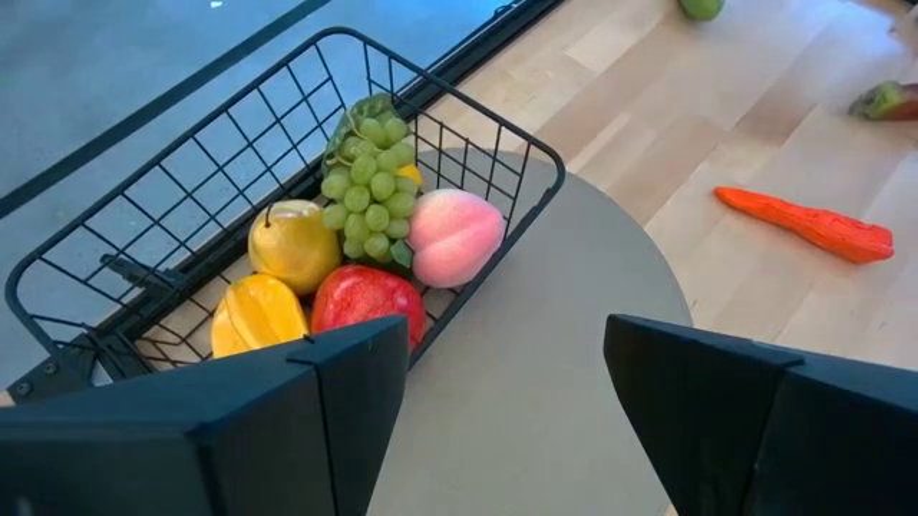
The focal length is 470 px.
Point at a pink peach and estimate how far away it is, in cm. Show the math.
Location: (456, 222)
Opposite edges: (436, 287), (468, 192)
Span in the image = sqrt((468 - 436)^2 + (287 - 192)^2) = 100 px
Actual span ≈ 7.6 cm
Depth = focal length * actual span / span in the image = 470 * 7.6 / 100 = 35.7 cm
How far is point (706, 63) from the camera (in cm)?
50.6
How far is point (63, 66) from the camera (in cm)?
166.1
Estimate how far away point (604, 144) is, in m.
0.462
